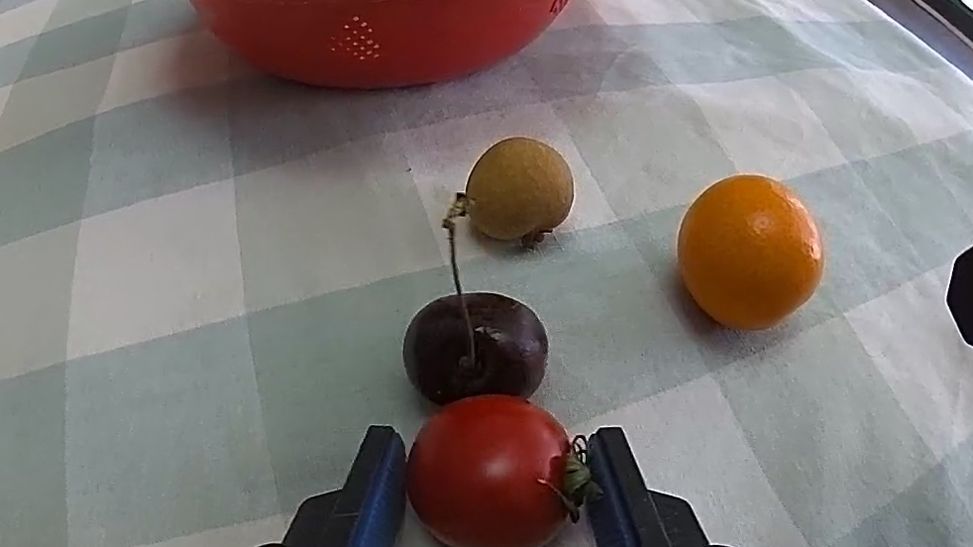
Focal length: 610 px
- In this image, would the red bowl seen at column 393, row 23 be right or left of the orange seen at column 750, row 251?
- left
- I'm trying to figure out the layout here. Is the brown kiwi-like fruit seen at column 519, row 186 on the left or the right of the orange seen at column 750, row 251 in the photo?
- left
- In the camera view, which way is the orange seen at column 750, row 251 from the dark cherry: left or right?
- right
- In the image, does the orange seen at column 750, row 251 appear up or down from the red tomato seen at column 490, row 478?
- up
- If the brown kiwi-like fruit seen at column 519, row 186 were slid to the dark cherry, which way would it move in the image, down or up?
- down
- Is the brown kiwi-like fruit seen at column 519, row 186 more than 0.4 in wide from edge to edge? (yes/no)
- yes
